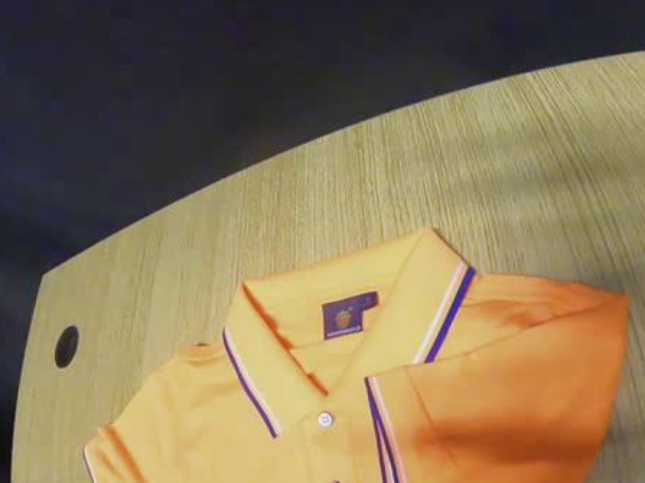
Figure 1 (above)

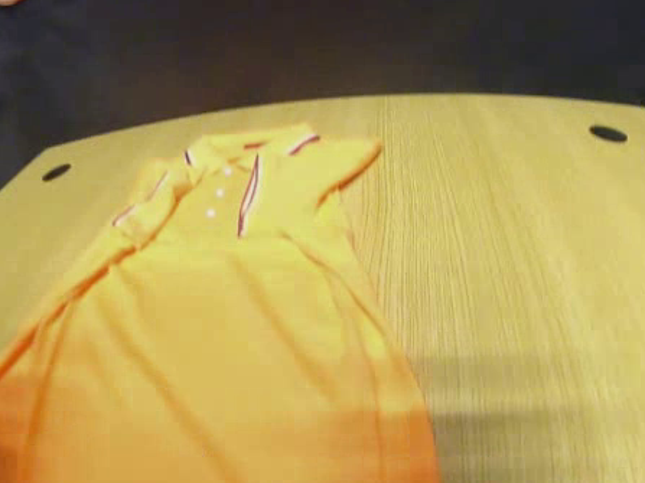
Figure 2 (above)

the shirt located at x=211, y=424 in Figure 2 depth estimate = 260 mm
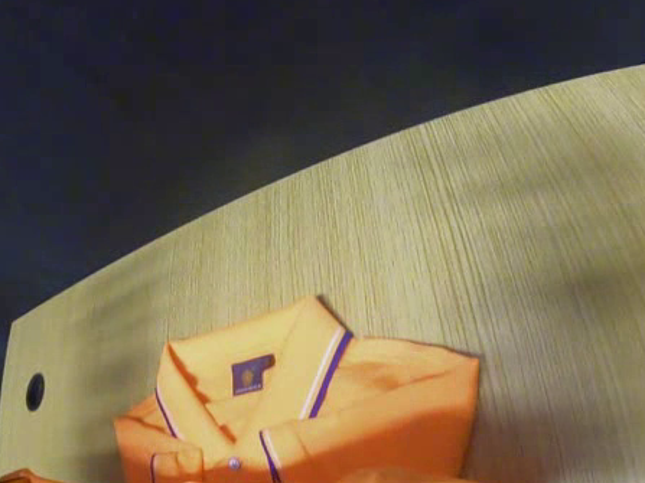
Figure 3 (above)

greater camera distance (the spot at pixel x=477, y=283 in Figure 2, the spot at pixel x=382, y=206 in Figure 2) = The spot at pixel x=382, y=206 in Figure 2
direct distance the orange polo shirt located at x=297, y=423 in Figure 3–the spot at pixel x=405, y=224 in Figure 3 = 171 mm
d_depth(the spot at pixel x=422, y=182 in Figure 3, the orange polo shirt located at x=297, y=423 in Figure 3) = 68 mm
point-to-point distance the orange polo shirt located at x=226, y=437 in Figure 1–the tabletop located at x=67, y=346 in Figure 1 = 299 mm
